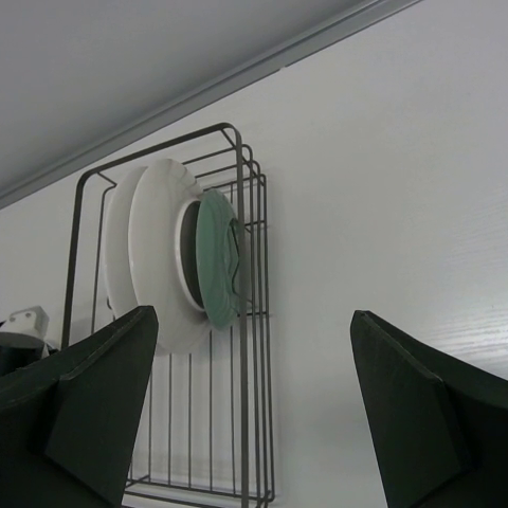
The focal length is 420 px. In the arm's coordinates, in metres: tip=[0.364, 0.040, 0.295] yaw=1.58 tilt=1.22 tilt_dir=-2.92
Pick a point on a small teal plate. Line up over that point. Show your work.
Small teal plate: pixel (219, 260)
Going straight down, the gripper lands at: (414, 363)
Offset right in the image ≈ -0.145 m
Offset up in the image ≈ 0.096 m
Image right, in the arm's axes = (cos(yaw), sin(yaw)) = (cos(1.58), sin(1.58)) = (-0.009, 1.000)
Image up, in the arm's axes = (-sin(yaw), cos(yaw)) = (-1.000, -0.009)
Move = offset right × image right + offset up × image up = -0.145 × (-0.009, 1.000) + 0.096 × (-1.000, -0.009) = (-0.095, -0.146) m
Goal = tip + move = (0.364, 0.040) + (-0.095, -0.146) = (0.269, -0.106) m
Length of the move = √((-0.095)² + (-0.146)²) = 0.174 m
Lined up before moving (within 0.02 m)? 0.174 ≥ 0.02, so no
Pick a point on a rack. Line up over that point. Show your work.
Rack: pixel (253, 313)
Going straight down, the gripper lands at: (414, 363)
Offset right in the image ≈ -0.166 m
Offset up in the image ≈ 0.063 m
Image right, in the arm's axes = (cos(yaw), sin(yaw)) = (cos(1.58), sin(1.58)) = (-0.009, 1.000)
Image up, in the arm's axes = (-sin(yaw), cos(yaw)) = (-1.000, -0.009)
Move = offset right × image right + offset up × image up = -0.166 × (-0.009, 1.000) + 0.063 × (-1.000, -0.009) = (-0.062, -0.167) m
Goal = tip + move = (0.364, 0.040) + (-0.062, -0.167) = (0.302, -0.127) m
Length of the move = √((-0.062)² + (-0.167)²) = 0.178 m
Lined up before moving (within 0.02 m)? 0.178 ≥ 0.02, so no
